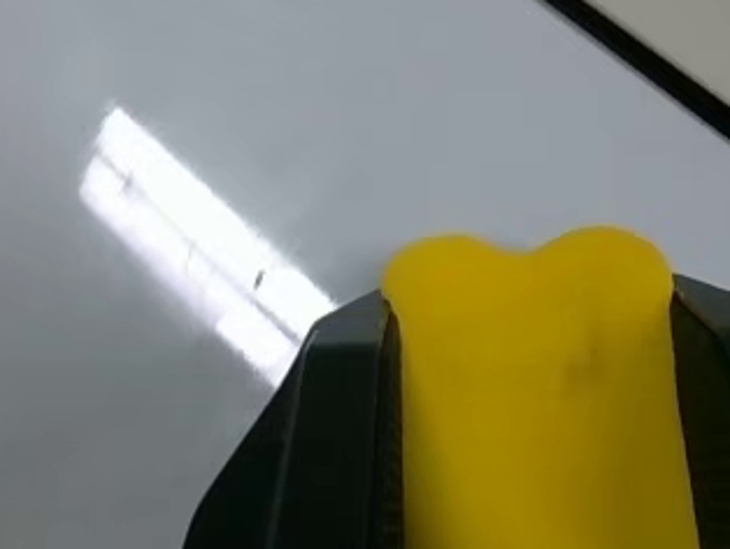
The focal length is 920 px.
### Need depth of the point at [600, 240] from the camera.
3.8 inches

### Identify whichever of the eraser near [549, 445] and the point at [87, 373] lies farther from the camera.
The point at [87, 373]

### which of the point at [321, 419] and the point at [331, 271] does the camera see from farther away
The point at [331, 271]

